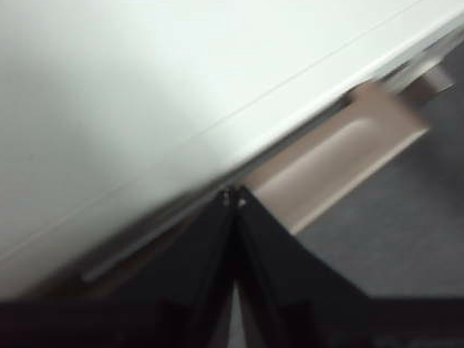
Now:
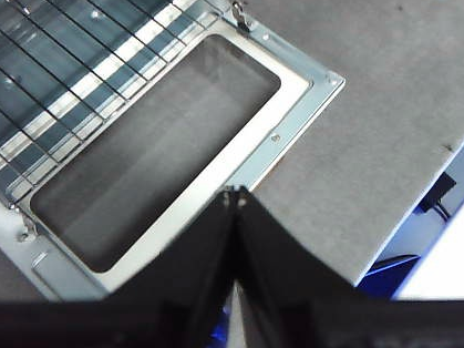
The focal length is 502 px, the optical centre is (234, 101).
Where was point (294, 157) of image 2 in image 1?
out of view
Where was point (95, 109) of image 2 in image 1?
hidden
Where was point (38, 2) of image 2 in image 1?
hidden
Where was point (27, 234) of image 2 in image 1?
out of view
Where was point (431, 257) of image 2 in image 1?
out of view
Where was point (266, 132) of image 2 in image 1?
out of view
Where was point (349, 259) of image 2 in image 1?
out of view
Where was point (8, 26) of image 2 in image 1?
hidden
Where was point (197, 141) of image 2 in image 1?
hidden
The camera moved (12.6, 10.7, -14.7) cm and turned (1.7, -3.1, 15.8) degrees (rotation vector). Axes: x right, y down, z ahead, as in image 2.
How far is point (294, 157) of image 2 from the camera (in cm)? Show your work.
In image 1: out of view, so can't triangulate
Depth by eye ~ 45.6 cm
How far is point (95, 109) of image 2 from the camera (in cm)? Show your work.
In image 1: hidden, so can't triangulate
Depth by eye ~ 44.9 cm
